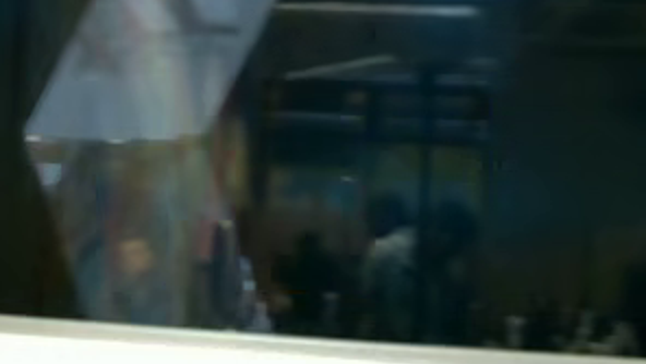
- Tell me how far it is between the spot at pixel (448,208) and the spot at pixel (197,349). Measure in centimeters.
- 30.8cm.
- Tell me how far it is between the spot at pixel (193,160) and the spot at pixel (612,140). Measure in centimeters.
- 45.2cm.
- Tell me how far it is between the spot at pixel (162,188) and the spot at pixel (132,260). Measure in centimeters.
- 8.7cm.
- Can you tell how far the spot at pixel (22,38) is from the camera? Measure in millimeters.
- 790mm.
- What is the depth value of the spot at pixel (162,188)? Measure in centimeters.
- 78.0cm.
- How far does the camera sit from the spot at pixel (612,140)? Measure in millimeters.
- 794mm.
